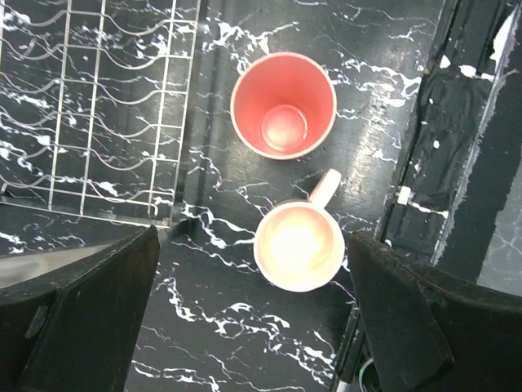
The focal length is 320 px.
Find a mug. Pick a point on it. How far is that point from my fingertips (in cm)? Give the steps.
Where the fingertips would meet: at (251, 239), depth: about 14.9 cm
Mug: at (299, 240), depth: about 38.9 cm
Forward = object depth - fingertip depth = 38.9 - 14.9 = 24.0 cm
Right of the fingertips: about 5.6 cm
Down from the fingertips: about 3.2 cm
Straight-line distance = sqrt(forward^2 + right^2 + down^2) = sqrt(24.0^2 + 5.6^2 + 3.2^2) = 24.9 cm
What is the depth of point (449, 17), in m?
0.363
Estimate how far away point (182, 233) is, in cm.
41.1
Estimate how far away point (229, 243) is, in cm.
40.7
